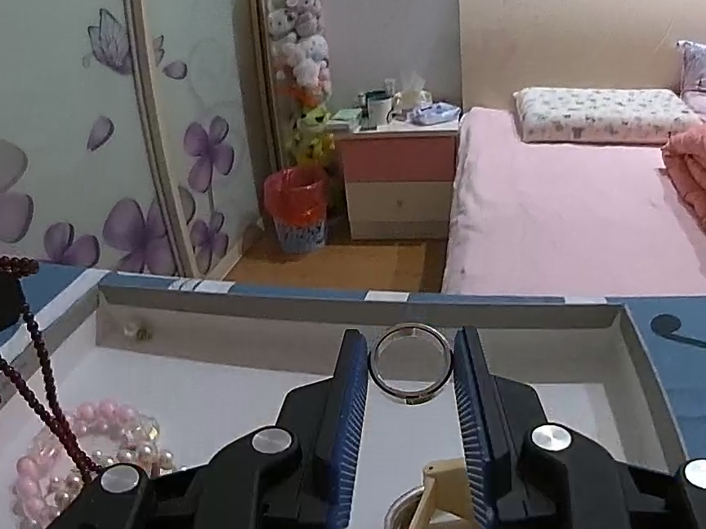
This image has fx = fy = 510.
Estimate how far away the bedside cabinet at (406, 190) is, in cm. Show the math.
True size ≈ 44.2 cm
Edges: (396, 129), (415, 239)
Size in pixels = √((415 − 396)² + (239 − 129)²) = 112 px
Distance from the camera = focal length × true size ÷ size in pixels = 510 × 44.2 ÷ 112 = 201.3 cm
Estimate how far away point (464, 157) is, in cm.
164.1
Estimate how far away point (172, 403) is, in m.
0.237
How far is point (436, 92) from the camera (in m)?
2.106
